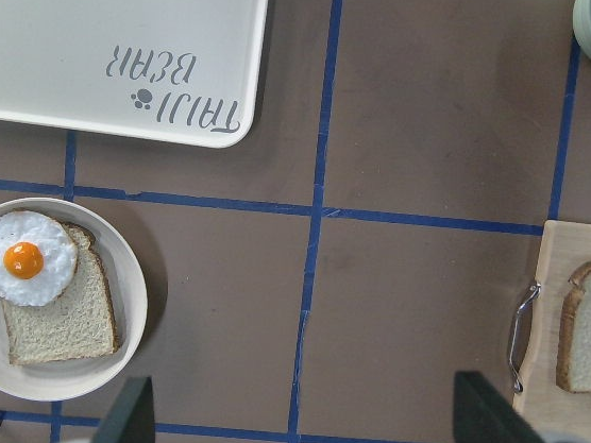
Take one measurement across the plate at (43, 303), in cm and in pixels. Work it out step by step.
True size ≈ 19.7 cm
Edges: (43, 198), (43, 399)
Apparent size = 399 - 198 = 201 px
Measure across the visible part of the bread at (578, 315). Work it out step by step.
True size ≈ 12.5 cm
Edges: (578, 268), (578, 391)
Apparent size = 391 - 268 = 123 px
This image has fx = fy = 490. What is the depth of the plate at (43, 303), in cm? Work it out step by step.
Depth = focal length × true size / apparent size = 490 × 19.7 / 201 = 48.0 cm
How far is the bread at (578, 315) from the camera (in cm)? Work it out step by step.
Depth = focal length × true size / apparent size = 490 × 12.5 / 123 = 49.8 cm
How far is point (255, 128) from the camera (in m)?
0.481
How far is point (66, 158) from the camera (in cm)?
48.1
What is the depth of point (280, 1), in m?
0.469
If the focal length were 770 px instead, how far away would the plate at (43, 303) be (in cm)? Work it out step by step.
Depth = focal length × true size / apparent size = 770 × 19.7 / 201 = 75.5 cm
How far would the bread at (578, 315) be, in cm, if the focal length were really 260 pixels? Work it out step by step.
Depth = focal length × true size / apparent size = 260 × 12.5 / 123 = 26.4 cm
